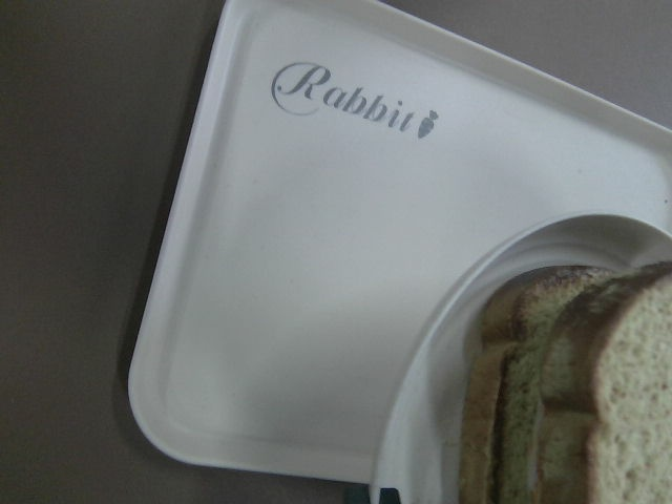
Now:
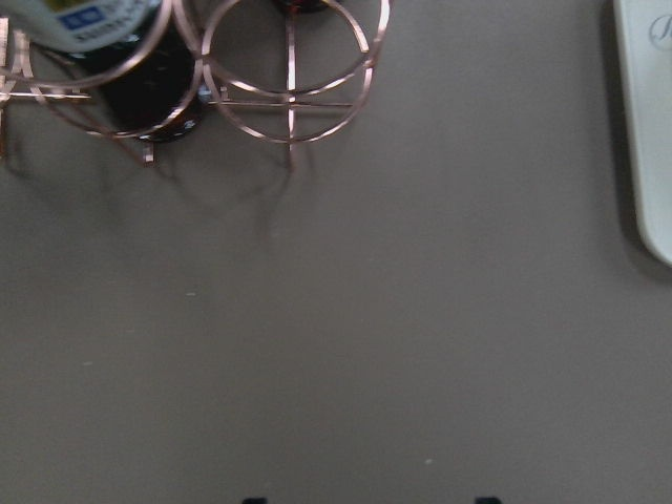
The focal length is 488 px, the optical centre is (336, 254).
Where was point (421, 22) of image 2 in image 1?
out of view
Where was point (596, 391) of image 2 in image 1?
out of view
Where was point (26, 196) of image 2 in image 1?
out of view
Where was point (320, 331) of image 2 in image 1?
out of view
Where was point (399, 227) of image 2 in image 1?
out of view
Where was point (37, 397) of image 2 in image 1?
out of view
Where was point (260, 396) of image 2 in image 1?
out of view
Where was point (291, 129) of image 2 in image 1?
out of view
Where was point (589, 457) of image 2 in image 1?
out of view
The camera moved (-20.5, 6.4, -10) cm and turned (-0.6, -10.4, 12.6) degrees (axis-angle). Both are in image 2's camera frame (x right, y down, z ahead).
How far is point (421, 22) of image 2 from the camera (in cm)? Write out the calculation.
In image 1: out of view, so can't triangulate
Depth ≈ 31.2 cm
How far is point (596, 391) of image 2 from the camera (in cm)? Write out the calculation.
In image 1: out of view, so can't triangulate
Depth ≈ 30.9 cm
